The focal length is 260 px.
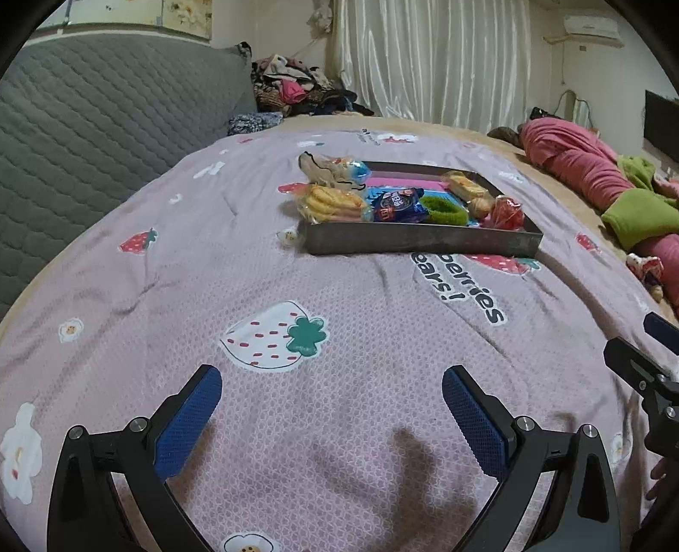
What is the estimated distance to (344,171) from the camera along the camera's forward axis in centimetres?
37.1

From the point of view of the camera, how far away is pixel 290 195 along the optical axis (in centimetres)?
38.2

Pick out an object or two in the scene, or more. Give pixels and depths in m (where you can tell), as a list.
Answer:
- dark metal tray (420,244): 0.277 m
- grey quilted headboard (81,125)
- yellow biscuit pack (332,202): 0.261 m
- green hair scrunchie (444,211)
- red wrapped ball (505,213): 0.286 m
- blue snack packet (396,207): 0.292 m

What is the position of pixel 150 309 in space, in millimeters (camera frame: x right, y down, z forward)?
(-169, 27, 192)

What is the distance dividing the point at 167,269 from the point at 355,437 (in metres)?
0.239

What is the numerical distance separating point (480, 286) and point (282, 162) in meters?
0.442

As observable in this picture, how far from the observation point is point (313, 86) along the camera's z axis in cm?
153.9

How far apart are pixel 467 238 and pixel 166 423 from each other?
302mm

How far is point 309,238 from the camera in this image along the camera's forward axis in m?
0.274

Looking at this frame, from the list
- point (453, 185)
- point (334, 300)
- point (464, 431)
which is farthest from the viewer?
point (453, 185)

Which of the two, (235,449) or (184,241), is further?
(184,241)

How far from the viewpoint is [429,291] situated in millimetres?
225

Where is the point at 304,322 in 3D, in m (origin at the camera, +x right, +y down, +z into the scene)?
(-0.026, 0.034, 0.191)

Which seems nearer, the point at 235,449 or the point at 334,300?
the point at 235,449

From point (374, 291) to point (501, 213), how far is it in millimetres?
212

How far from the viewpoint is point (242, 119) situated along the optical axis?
3.420 ft

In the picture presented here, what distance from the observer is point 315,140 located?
0.675 m

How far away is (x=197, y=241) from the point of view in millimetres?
278
